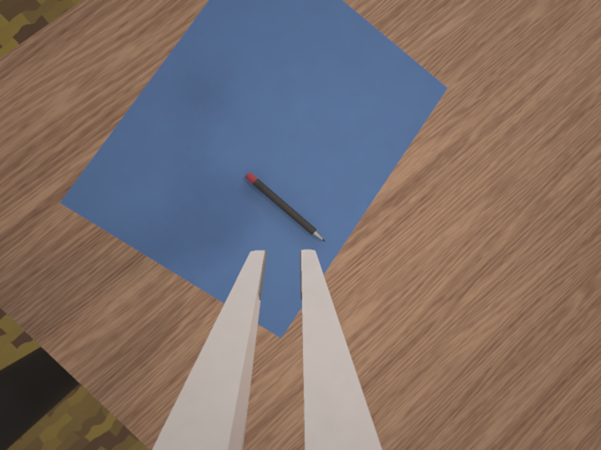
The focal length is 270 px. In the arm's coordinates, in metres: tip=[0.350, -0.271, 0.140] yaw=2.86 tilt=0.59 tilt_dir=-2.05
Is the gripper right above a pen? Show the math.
Pen: at (283, 205)
Spot straight below the gripper: (273, 233)
Error right in the picture ≈ 0.013 m
Error up in the picture ≈ 0.035 m
Picture right, in the arm's axes = (cos(yaw), sin(yaw)) = (cos(2.86), sin(2.86)) = (-0.961, 0.278)
Picture up, in the arm's axes = (-sin(yaw), cos(yaw)) = (-0.278, -0.961)
Move = error right × picture right + error up × picture up = 0.013 × (-0.961, 0.278) + 0.035 × (-0.278, -0.961) = (-0.022, -0.030) m
New position = tip + move = (0.350, -0.271) + (-0.022, -0.030) = (0.328, -0.301) m
Length of the move = √((-0.022)² + (-0.030)²) = 0.037 m
Lined up (within 0.02 m)? 0.037 ≥ 0.02, so no
